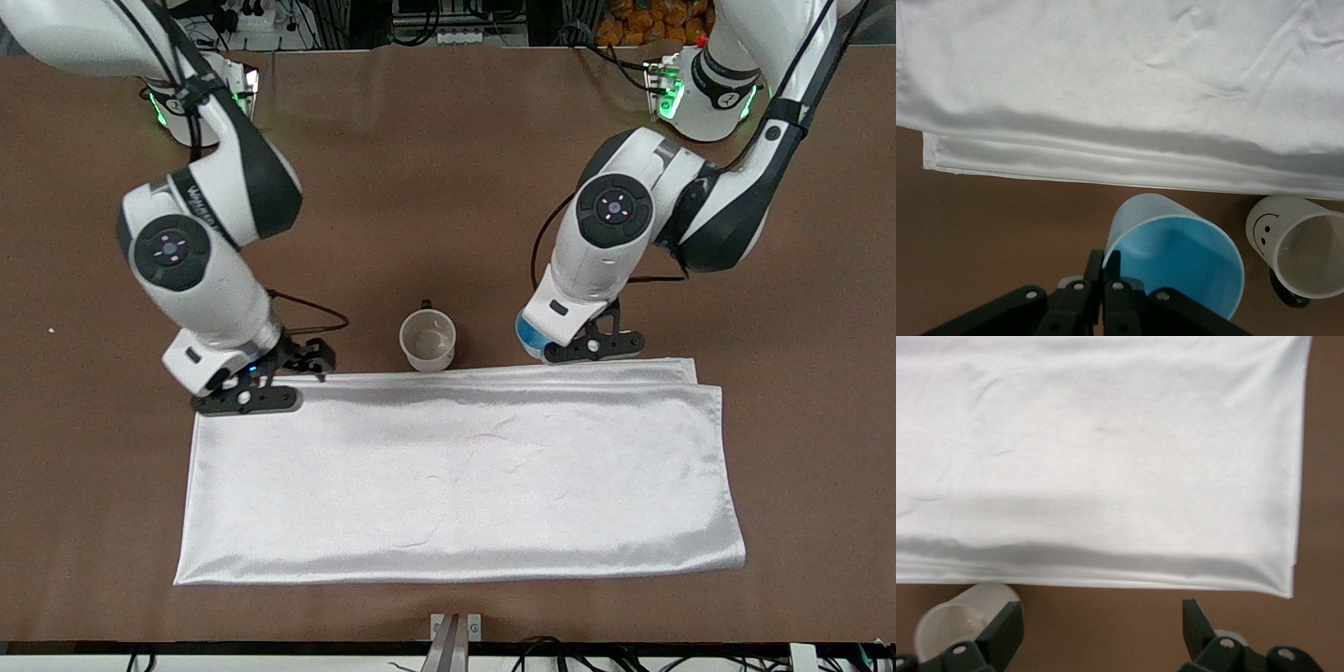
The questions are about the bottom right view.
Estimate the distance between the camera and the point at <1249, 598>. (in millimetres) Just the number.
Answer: 373
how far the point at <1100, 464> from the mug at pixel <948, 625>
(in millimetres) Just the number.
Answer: 274
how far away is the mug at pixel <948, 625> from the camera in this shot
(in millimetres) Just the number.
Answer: 328
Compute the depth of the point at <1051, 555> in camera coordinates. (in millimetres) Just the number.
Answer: 369
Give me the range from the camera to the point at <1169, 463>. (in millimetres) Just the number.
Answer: 363
